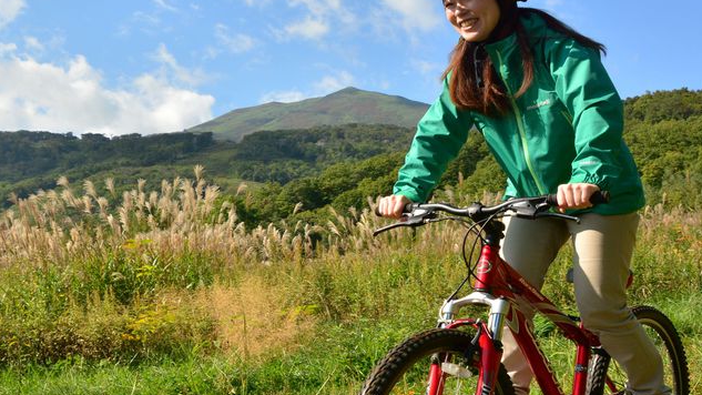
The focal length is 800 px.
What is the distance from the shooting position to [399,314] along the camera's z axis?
7.36m

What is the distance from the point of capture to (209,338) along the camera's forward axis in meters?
6.62

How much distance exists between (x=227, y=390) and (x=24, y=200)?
4.56m

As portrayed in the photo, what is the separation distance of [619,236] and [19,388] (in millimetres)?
4398

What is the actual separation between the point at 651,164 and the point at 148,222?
38620mm

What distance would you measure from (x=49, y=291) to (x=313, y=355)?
106 inches

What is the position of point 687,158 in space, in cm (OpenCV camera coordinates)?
(1775, -201, 4394)

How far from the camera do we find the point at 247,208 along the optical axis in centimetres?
1084

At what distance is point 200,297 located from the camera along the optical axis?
7110 millimetres

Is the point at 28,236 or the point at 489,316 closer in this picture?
the point at 489,316

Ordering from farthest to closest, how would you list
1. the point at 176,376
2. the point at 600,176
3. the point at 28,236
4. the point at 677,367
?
the point at 28,236 > the point at 176,376 > the point at 677,367 > the point at 600,176

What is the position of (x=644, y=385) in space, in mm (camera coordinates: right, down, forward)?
(1157, 746, 3196)

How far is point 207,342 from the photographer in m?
6.49

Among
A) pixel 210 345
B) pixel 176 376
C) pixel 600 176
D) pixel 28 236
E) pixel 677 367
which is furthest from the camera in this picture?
pixel 28 236

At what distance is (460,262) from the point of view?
329 inches

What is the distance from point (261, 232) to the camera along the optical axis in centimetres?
905

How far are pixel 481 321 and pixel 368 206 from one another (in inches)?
293

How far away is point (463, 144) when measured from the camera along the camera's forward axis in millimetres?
3250

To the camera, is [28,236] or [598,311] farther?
[28,236]

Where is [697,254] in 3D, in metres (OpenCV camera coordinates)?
(3.70, 0.63, 8.82)

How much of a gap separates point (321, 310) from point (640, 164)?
38.3 meters

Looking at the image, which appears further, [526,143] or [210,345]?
[210,345]

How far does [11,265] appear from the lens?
7612 millimetres
